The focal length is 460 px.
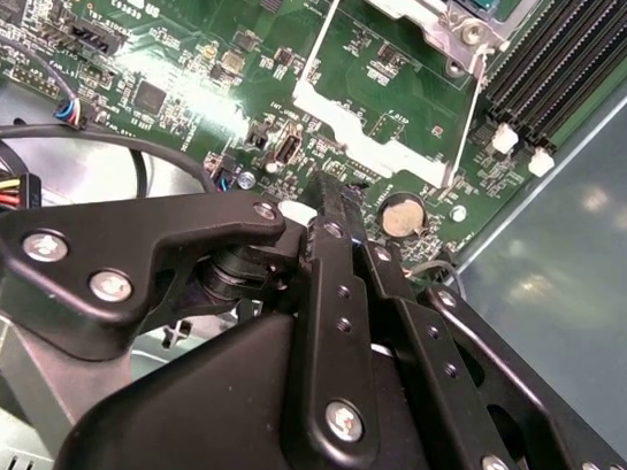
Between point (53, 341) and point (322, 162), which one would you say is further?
point (322, 162)

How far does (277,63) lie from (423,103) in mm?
62

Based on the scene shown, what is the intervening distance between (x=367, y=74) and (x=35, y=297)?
15.2cm

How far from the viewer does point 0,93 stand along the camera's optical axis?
192 mm

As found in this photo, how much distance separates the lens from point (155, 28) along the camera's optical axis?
16.9cm

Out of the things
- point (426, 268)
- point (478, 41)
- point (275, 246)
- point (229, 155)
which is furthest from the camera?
point (426, 268)

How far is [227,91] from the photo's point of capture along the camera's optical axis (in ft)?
0.602

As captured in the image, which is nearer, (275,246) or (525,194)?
(275,246)

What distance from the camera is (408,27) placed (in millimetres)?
173

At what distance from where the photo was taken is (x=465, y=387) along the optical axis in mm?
83

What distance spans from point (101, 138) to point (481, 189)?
16.8cm

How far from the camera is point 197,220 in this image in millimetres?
97

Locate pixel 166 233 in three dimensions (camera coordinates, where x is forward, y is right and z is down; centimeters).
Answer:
(8.7, -2.9, 0.0)

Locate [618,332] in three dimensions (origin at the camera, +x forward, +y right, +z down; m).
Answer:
(0.148, 0.097, 0.031)

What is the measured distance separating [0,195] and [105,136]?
0.147 feet

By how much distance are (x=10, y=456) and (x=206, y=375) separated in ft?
0.546

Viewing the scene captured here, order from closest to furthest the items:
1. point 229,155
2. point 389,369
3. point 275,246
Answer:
point 389,369 → point 275,246 → point 229,155

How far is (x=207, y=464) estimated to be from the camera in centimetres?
5.6

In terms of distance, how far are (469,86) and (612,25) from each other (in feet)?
0.177

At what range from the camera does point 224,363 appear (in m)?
0.072

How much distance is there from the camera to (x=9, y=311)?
0.218 ft

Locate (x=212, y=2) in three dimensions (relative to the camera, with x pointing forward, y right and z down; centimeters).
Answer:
(16.5, -3.8, -8.6)
